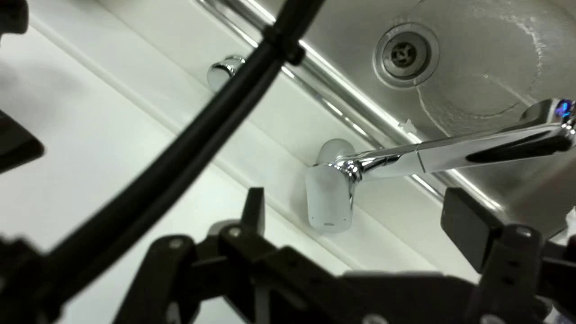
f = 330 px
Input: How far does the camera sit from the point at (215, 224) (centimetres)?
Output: 34.0
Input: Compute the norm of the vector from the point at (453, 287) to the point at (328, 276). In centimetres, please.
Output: 3.5
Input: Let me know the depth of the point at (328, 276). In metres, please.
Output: 0.086
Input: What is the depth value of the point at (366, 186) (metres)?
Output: 0.561
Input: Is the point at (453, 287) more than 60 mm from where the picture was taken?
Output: Yep
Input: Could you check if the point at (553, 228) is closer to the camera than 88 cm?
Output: Yep
